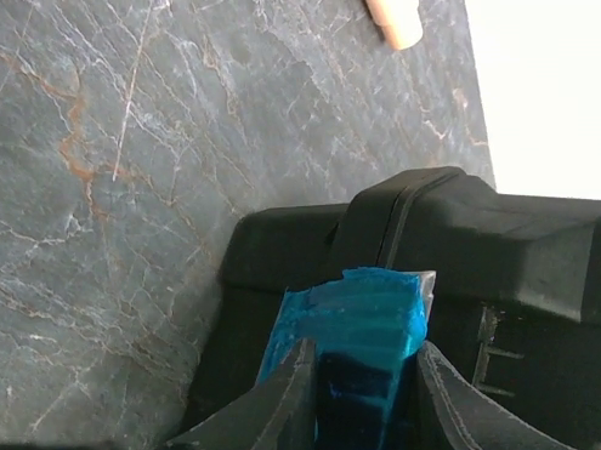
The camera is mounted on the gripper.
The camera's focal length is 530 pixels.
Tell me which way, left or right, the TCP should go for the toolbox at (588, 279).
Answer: right
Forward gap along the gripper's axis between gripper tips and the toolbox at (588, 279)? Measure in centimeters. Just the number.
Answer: 2.3
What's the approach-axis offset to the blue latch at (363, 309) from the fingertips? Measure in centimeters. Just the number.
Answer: 0.6
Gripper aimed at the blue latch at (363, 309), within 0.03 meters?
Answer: Yes.
